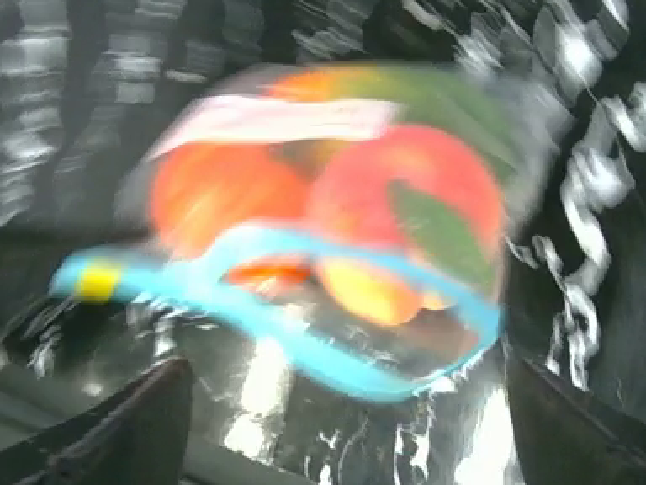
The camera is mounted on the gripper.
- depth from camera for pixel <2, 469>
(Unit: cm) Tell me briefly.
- From the viewpoint of this photo, pixel <2, 469> is 8.6 cm away.
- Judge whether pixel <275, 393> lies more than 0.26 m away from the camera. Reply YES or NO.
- YES.
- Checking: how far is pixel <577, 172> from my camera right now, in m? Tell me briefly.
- The estimated depth of pixel <577, 172> from the camera is 0.320 m.
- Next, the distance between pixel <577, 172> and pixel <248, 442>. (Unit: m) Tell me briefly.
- The distance separating pixel <577, 172> and pixel <248, 442> is roughly 0.230 m.
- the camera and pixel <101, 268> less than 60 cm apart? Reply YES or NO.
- YES.
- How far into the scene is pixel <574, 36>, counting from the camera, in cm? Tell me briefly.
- Along the camera's viewing axis, pixel <574, 36> is 32.1 cm out.
